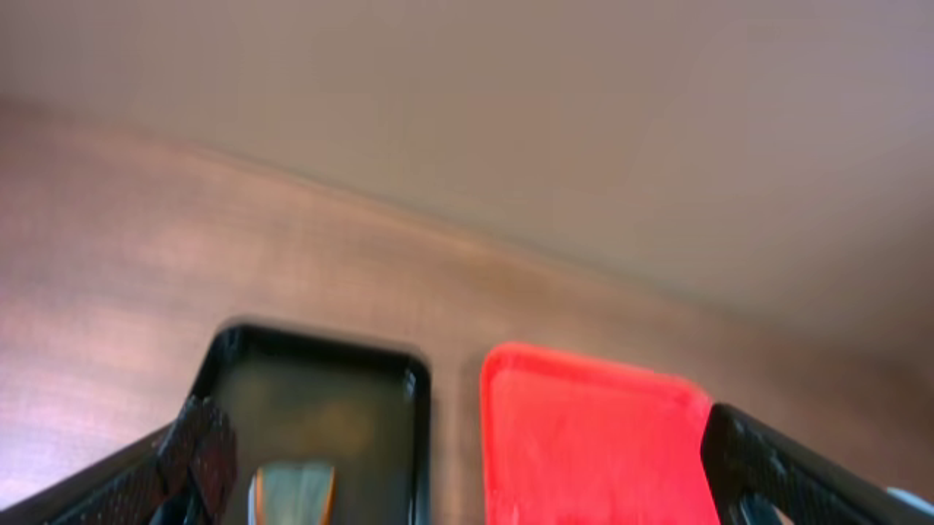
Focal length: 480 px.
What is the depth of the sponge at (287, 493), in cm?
32.2
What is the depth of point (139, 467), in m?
0.069
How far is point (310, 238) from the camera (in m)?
0.550
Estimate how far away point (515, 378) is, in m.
0.499
